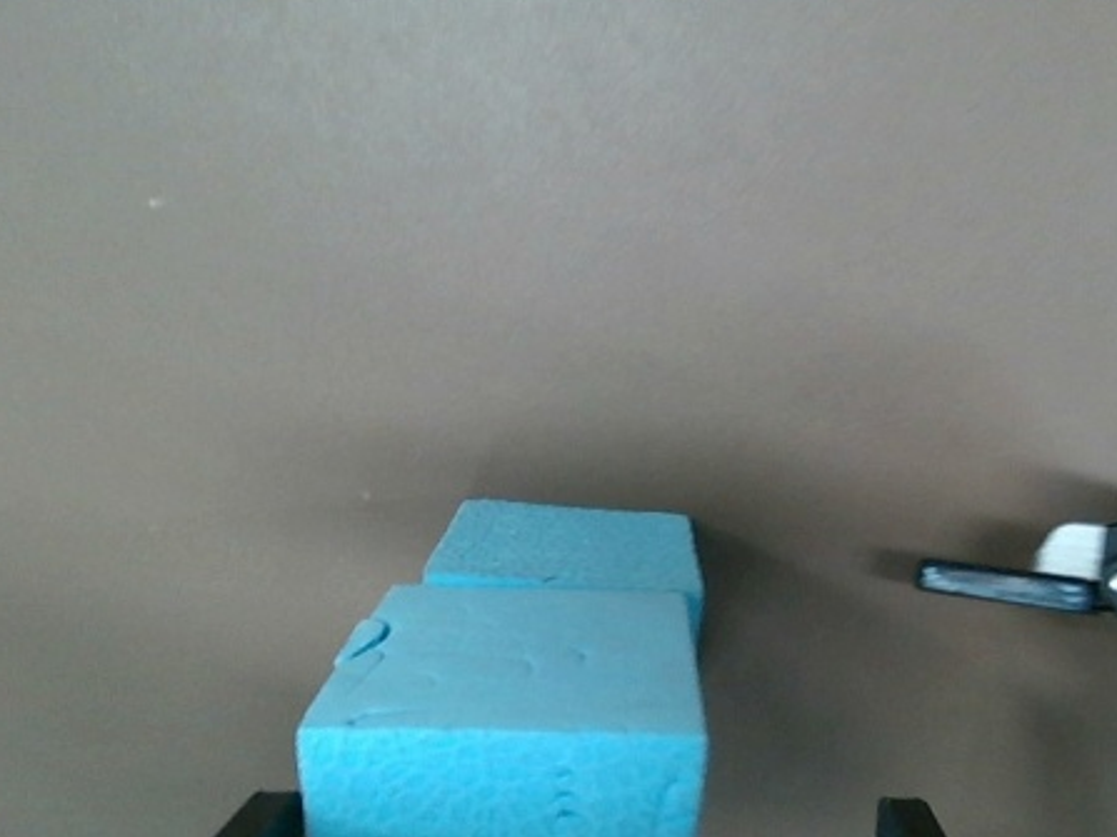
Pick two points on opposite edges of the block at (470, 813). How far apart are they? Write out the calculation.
True span ≈ 5.5 cm
Opposite edges: (306, 813), (695, 813)
Span in the image = 695 - 306 = 389 px
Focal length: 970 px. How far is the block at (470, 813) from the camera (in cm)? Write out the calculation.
Distance from the camera = focal length * true span / span in the image = 970 * 5.5 / 389 = 13.7 cm
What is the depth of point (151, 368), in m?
0.242
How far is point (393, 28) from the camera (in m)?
0.227
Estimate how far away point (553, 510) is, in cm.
24.7
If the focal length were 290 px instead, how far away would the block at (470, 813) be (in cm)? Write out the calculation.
Distance from the camera = focal length * true span / span in the image = 290 * 5.5 / 389 = 4.1 cm
